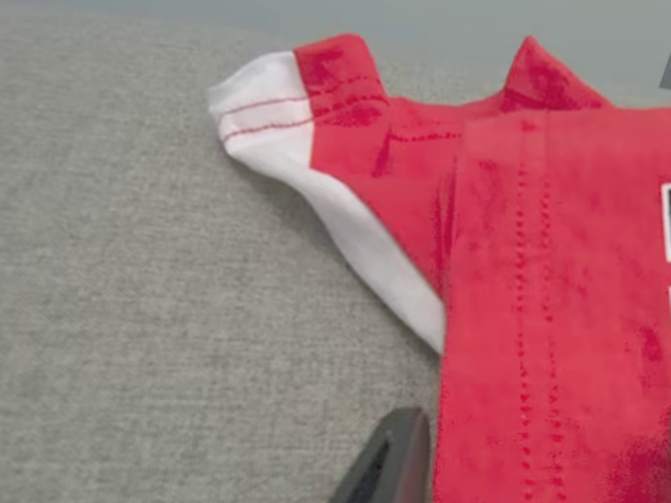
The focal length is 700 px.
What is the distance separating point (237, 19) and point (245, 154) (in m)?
0.409

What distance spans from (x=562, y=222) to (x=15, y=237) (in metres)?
0.110

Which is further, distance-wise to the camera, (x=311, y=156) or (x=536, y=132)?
(x=311, y=156)

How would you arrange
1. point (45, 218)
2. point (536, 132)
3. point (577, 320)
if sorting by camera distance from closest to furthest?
point (577, 320)
point (536, 132)
point (45, 218)

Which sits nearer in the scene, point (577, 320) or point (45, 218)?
point (577, 320)

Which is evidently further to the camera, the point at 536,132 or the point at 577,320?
the point at 536,132

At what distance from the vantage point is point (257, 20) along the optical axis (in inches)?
22.29

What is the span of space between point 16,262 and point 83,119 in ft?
0.199

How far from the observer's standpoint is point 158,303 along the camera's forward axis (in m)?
0.152

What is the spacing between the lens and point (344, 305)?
151mm

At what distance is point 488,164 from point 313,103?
0.190ft

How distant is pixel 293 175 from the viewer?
0.549 ft

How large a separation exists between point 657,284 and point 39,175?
0.457ft

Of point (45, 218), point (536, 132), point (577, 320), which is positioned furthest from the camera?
point (45, 218)

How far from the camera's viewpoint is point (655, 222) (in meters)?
0.124

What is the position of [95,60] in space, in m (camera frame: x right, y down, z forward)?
(-0.065, -0.053, 0.243)

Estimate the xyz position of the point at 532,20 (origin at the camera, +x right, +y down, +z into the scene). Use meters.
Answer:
(0.146, -0.175, 0.546)

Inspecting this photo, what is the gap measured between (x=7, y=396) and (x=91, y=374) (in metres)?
0.012

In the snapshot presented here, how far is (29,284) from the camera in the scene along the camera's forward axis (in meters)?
0.156

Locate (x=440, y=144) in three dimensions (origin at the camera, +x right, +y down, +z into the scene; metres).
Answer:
(0.026, -0.027, 0.185)

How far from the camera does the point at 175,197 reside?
0.182 m

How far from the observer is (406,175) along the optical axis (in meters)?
0.170

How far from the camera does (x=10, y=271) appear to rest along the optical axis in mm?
159
